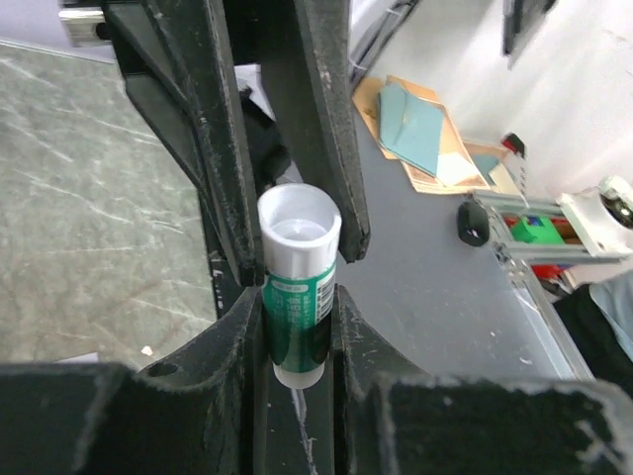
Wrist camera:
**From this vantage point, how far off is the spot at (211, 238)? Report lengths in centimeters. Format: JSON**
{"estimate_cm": 51.4}

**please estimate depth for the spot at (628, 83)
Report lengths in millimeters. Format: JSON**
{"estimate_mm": 1479}

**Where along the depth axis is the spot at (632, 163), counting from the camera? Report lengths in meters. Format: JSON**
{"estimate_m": 1.972}

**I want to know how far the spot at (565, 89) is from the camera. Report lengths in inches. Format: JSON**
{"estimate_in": 55.2}

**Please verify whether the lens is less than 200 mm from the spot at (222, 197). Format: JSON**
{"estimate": true}

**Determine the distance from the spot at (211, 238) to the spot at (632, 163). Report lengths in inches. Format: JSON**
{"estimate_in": 86.7}

